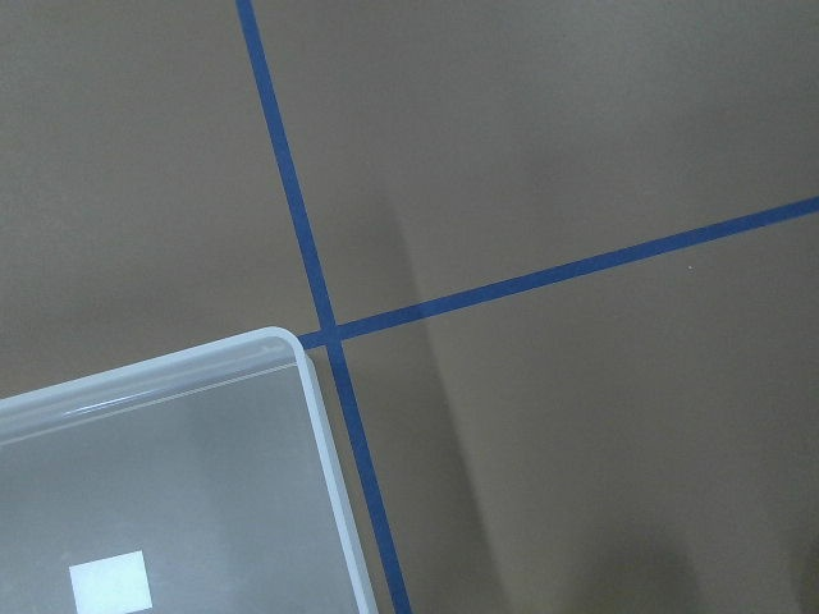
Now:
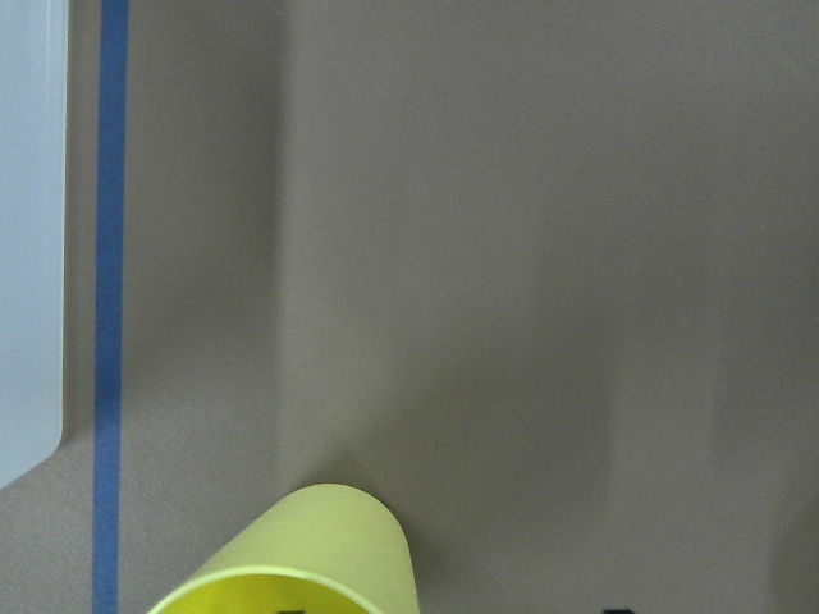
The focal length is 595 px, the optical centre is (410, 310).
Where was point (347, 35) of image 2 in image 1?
[484, 403]
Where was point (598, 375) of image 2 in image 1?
[676, 536]
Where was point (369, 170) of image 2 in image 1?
[519, 470]
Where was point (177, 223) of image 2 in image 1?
[425, 534]
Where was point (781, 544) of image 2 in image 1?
[803, 592]
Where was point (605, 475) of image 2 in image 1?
[700, 589]
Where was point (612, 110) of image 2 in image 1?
[631, 397]
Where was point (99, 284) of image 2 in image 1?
[391, 585]
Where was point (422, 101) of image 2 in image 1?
[535, 424]
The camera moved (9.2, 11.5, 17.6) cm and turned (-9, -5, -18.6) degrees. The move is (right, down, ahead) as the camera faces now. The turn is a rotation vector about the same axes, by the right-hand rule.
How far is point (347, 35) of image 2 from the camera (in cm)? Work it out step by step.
Match in image 1: (484, 403)
Lens distortion: small
Corrected for the turn = (484, 403) rotated by (9, 5, 18.6) degrees = (516, 338)
Disparity in y = 338 - 35 = 303 px
Pixels from centre = 338 - 310 = 28 px
Depth = (focal length * move down - pixels from centre * move ahead) / disparity = (595 * 11.5 - 28 * 17.6) / 303 = (6842.5 - 492.8) / 303 = 6349.7 / 303 = 21.0 cm
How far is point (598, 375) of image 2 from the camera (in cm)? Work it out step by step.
Match in image 1: (676, 536)
Lens distortion: small
Corrected for the turn = (676, 536) rotated by (9, 5, 18.6) degrees = (652, 520)
Disparity in y = 520 - 375 = 145 px
Pixels from centre = 520 - 310 = 210 px
Depth = (focal length * move down - pixels from centre * move ahead) / disparity = (595 * 11.5 - 210 * 17.6) / 145 = (6842.5 - 3696) / 145 = 3146.5 / 145 = 21.7 cm
